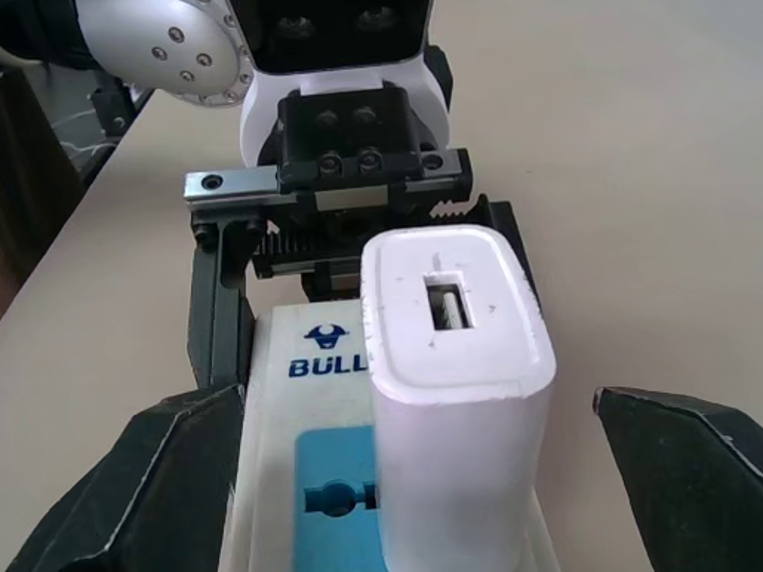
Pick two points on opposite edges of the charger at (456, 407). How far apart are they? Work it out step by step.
True size ≈ 2.2 cm
Edge pixels: (375, 414), (548, 400)
Apparent size = √((548 − 375)² + (414 − 400)²) = 174 px
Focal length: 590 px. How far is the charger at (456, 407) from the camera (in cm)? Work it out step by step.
Distance = focal length × true size / apparent size = 590 × 2.2 / 174 = 7.5 cm
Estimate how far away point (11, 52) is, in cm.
23.9
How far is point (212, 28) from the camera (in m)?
0.221
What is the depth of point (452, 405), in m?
0.071
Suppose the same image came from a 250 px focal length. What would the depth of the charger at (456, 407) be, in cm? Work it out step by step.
Distance = focal length × true size / apparent size = 250 × 2.2 / 174 = 3.2 cm
